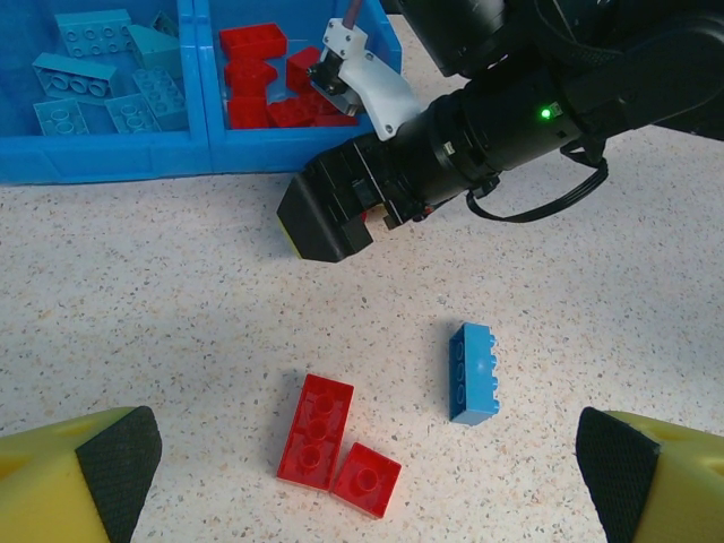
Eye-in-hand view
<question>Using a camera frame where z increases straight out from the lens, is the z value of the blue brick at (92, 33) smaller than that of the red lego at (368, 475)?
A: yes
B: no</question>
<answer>B</answer>
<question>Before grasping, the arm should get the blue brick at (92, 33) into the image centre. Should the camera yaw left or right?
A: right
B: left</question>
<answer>B</answer>
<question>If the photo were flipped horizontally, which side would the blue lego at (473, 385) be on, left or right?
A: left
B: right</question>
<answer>A</answer>
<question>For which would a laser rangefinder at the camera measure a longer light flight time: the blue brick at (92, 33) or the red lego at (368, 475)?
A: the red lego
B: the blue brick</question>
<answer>B</answer>
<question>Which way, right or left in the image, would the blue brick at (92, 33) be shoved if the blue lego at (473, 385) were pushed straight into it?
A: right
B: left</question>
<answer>B</answer>
